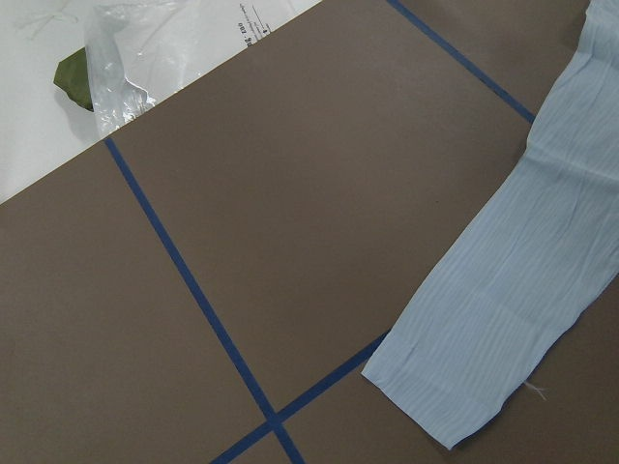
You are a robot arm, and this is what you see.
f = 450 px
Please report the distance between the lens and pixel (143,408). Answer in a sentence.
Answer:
Along the camera's viewing axis, pixel (143,408) is 44.0 centimeters out.
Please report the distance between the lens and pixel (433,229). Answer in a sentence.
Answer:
Along the camera's viewing axis, pixel (433,229) is 46.4 centimeters out.
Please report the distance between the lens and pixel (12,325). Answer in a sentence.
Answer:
Along the camera's viewing axis, pixel (12,325) is 49.2 centimeters out.
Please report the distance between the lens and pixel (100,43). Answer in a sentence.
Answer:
Along the camera's viewing axis, pixel (100,43) is 72.7 centimeters out.
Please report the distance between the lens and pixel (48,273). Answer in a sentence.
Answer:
Along the camera's viewing axis, pixel (48,273) is 50.9 centimeters out.
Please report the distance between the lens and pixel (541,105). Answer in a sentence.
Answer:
Along the camera's viewing axis, pixel (541,105) is 49.7 centimeters out.
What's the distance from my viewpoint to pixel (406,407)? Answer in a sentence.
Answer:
The distance between the lens and pixel (406,407) is 40.7 centimeters.
